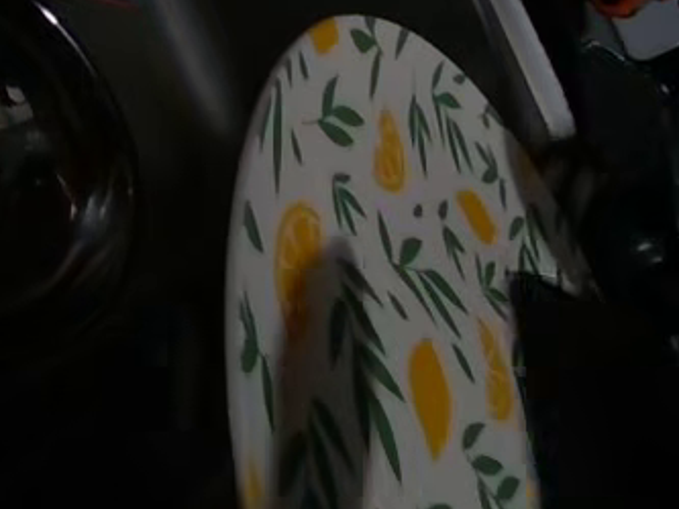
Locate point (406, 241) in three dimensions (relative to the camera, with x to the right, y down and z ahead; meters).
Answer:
(0.012, -0.002, 0.152)

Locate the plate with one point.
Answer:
(400, 387)

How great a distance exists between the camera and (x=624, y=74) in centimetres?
21.5

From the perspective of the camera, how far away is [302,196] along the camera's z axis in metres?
0.12

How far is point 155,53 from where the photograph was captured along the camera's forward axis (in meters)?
0.45

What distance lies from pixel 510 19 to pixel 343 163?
0.35 m

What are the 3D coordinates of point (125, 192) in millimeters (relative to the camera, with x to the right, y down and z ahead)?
(-94, -27, 359)

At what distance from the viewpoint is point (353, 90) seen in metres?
0.14

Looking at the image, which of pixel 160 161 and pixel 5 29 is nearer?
pixel 5 29

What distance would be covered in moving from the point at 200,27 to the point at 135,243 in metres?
0.17

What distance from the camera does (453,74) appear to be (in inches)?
7.02

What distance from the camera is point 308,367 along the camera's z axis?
11.3cm

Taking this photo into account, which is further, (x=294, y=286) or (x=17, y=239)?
(x=17, y=239)

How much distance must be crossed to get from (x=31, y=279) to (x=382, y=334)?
216 millimetres

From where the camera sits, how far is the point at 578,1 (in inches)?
20.16

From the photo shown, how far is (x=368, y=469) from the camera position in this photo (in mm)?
103

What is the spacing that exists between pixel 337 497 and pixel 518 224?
12.8 cm

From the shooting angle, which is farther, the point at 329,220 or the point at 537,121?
the point at 537,121
